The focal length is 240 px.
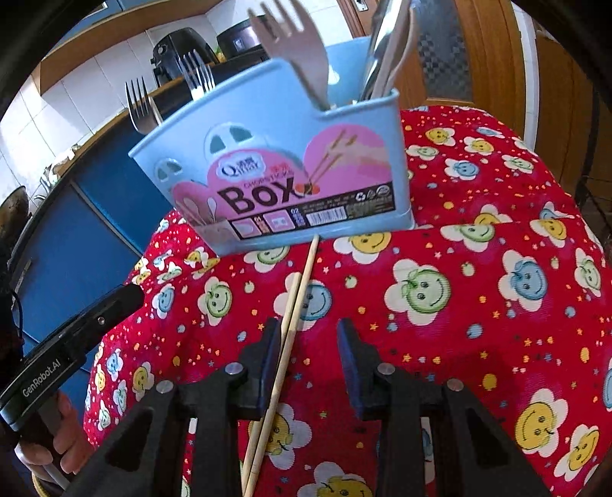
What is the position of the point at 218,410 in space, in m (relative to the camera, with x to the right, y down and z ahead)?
(-0.027, 0.043, 0.057)

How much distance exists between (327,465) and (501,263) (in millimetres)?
153

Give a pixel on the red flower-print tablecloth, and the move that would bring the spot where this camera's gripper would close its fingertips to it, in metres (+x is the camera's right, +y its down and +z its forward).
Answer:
[478,291], offset (0.099, -0.022, -0.020)

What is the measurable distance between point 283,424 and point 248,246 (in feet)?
0.463

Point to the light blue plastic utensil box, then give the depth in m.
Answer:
(279, 172), 0.129 m

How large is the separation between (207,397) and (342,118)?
134 millimetres

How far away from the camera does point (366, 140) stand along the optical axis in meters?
0.112

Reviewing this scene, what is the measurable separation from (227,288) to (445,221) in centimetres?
17.9

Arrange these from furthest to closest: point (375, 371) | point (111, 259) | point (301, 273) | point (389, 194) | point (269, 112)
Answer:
1. point (111, 259)
2. point (301, 273)
3. point (389, 194)
4. point (269, 112)
5. point (375, 371)

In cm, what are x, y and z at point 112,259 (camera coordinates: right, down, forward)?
(-50.0, -1.8, 45.2)

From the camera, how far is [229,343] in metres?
0.156

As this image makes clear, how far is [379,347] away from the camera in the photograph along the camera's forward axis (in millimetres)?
121

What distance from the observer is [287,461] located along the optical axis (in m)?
0.095

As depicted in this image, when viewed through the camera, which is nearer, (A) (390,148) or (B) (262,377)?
(B) (262,377)

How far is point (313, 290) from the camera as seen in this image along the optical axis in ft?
0.511

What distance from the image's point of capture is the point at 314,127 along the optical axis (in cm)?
10.7

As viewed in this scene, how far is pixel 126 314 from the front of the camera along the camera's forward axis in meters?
0.120

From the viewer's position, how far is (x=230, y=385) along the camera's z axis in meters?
0.070

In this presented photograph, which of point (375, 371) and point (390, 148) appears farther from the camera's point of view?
point (390, 148)
